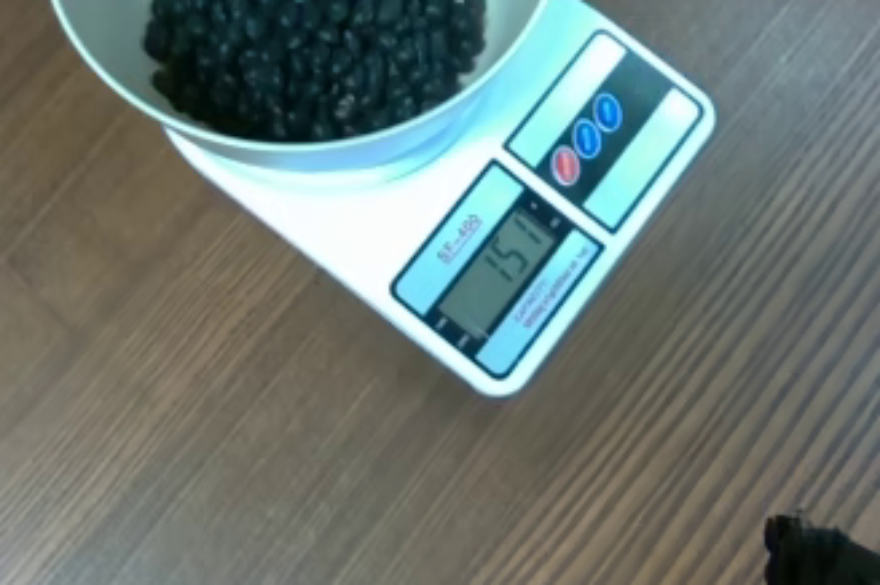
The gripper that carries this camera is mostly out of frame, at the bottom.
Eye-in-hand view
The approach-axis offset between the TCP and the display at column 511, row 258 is 22.8 cm.
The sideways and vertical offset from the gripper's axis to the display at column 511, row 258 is 5.0 cm to the right and 7.5 cm down.
